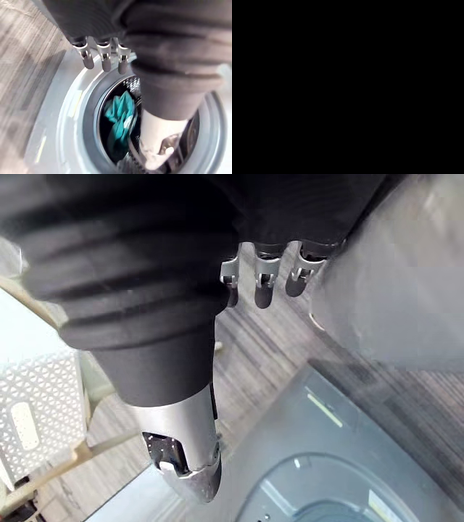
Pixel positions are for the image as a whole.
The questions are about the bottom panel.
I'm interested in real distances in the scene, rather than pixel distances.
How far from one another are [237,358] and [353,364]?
0.336 m

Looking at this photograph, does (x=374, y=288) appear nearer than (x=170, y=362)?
No

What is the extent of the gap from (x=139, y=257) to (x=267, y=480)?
33.1cm

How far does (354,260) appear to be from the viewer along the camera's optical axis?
9.1cm

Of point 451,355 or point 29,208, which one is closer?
point 29,208

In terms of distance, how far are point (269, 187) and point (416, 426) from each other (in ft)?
2.151

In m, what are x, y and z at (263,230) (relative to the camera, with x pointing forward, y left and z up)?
(0.075, -0.013, 0.043)

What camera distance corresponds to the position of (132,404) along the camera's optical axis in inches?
2.57

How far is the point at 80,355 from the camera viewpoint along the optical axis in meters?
0.404

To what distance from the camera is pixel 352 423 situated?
0.503m

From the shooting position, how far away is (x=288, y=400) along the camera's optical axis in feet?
1.448

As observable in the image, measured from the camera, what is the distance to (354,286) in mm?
100

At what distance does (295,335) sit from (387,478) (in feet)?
1.210

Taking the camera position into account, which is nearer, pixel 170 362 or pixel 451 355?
pixel 170 362

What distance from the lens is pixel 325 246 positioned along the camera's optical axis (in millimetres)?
100

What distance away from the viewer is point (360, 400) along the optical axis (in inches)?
21.73

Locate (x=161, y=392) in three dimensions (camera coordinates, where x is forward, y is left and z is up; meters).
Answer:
(0.061, 0.018, -0.010)
